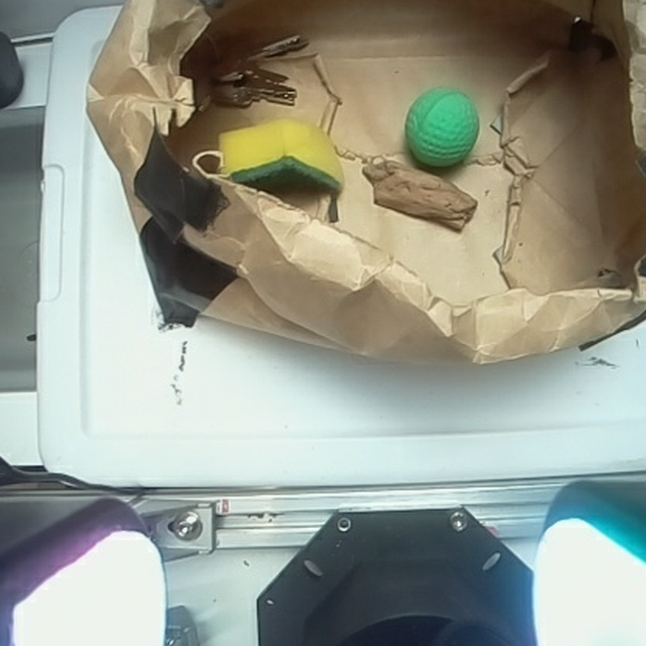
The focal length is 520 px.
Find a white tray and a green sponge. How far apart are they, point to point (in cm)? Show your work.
White tray: at (375, 419), depth ≈ 29.0 cm
Green sponge: at (284, 153), depth ≈ 26.1 cm
Offset in the image plane ≈ 14.8 cm
Depth offset = 29.0 - 26.1 = 2.9 cm
Total distance = √(offset in the image plane² + depth offset²) = √(14.8² + 2.9²) = 15.1 cm
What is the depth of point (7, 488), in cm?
30.0
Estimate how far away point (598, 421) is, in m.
0.286
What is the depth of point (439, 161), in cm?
28.2
